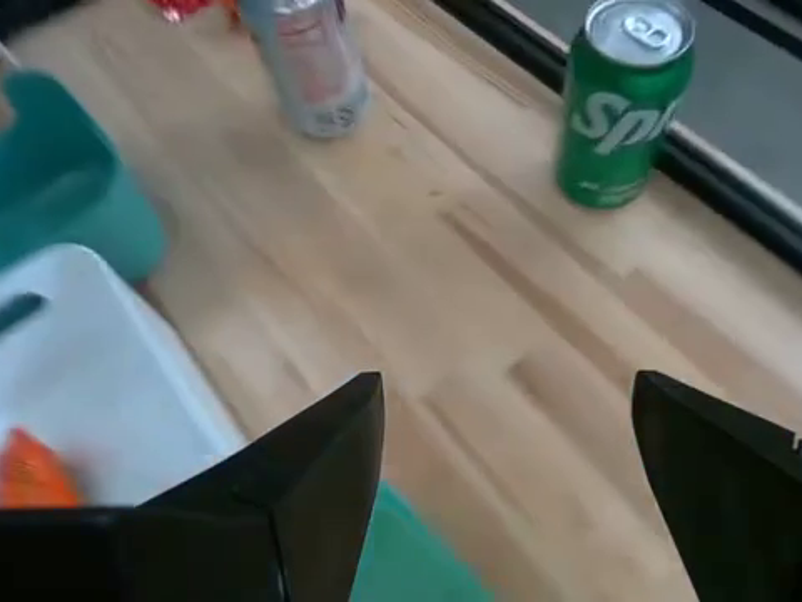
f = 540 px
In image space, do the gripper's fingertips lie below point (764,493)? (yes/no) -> No.
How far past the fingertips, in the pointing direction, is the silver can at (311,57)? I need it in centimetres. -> 27.6 cm.
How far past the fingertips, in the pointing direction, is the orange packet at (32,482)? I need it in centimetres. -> 13.0 cm.
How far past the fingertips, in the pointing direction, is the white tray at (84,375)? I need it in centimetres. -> 19.7 cm.
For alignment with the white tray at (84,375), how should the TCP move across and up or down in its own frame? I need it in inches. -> Left by 9.7 in, down by 4.0 in.
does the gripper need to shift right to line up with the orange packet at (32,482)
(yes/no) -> No.
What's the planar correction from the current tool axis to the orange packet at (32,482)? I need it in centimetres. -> Left by 23.4 cm, down by 12.8 cm.
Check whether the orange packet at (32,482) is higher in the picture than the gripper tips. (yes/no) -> No.
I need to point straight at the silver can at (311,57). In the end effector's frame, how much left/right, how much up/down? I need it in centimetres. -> Left by 10.8 cm, up by 8.0 cm.
